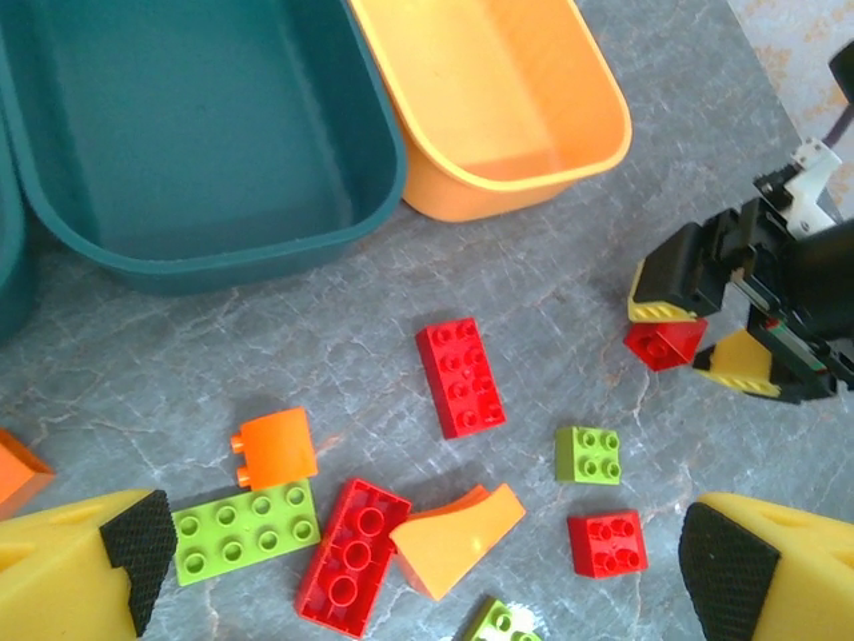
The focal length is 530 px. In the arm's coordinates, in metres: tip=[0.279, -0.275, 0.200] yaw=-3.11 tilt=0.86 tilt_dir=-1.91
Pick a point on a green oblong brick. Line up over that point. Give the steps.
Green oblong brick: pixel (244, 534)
Where the gripper would land: (287, 509)
Offset right in the image ≈ -0.018 m
Offset up in the image ≈ -0.010 m
Image right, in the arm's axes = (cos(yaw), sin(yaw)) = (cos(-3.11), sin(-3.11)) = (-1.000, -0.032)
Image up, in the arm's axes = (-sin(yaw), cos(yaw)) = (0.032, -1.000)
Move = offset right * image right + offset up * image up = -0.018 * (-1.000, -0.032) + (-0.010) * (0.032, -1.000) = (0.018, 0.011) m
Goal = tip + move = (0.279, -0.275) + (0.018, 0.011) = (0.297, -0.264) m
Distance to move = sqrt(0.018^2 + 0.011^2) = 0.021 m
Lined up before moving (within 0.02 m)? 0.021 >= 0.02, so no
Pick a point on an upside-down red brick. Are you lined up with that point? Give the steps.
Upside-down red brick: pixel (351, 553)
Where the gripper would land: (287, 509)
Offset right in the image ≈ 0.030 m
Offset up in the image ≈ -0.019 m
Image right, in the arm's axes = (cos(yaw), sin(yaw)) = (cos(-3.11), sin(-3.11)) = (-1.000, -0.032)
Image up, in the arm's axes = (-sin(yaw), cos(yaw)) = (0.032, -1.000)
Move = offset right * image right + offset up * image up = 0.030 * (-1.000, -0.032) + (-0.019) * (0.032, -1.000) = (-0.031, 0.018) m
Goal = tip + move = (0.279, -0.275) + (-0.031, 0.018) = (0.248, -0.257) m
Distance to move = sqrt((-0.031)^2 + 0.018^2) = 0.036 m
Lined up (within 0.02 m)? 0.036 >= 0.02, so no
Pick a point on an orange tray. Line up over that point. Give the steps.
Orange tray: pixel (494, 94)
Where the gripper would land: (287, 509)
Offset right in the image ≈ 0.127 m
Offset up in the image ≈ 0.286 m
Image right, in the arm's axes = (cos(yaw), sin(yaw)) = (cos(-3.11), sin(-3.11)) = (-1.000, -0.032)
Image up, in the arm's axes = (-sin(yaw), cos(yaw)) = (0.032, -1.000)
Move = offset right * image right + offset up * image up = 0.127 * (-1.000, -0.032) + 0.286 * (0.032, -1.000) = (-0.118, -0.290) m
Goal = tip + move = (0.279, -0.275) + (-0.118, -0.290) = (0.161, -0.565) m
Distance to move = sqrt((-0.118)^2 + (-0.290)^2) = 0.313 m
Lined up before moving (within 0.02 m)? 0.313 >= 0.02, so no
